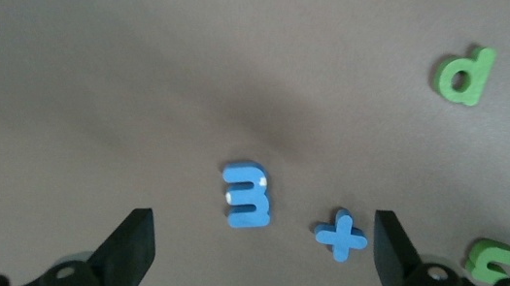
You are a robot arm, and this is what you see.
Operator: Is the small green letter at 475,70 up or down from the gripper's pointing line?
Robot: up
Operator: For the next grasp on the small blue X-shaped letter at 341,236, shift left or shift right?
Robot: right
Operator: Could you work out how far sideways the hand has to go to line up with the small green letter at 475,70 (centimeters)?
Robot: right 11 centimeters
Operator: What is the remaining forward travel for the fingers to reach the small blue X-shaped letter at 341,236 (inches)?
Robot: 2 inches
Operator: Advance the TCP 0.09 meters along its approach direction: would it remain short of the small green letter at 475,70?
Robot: no
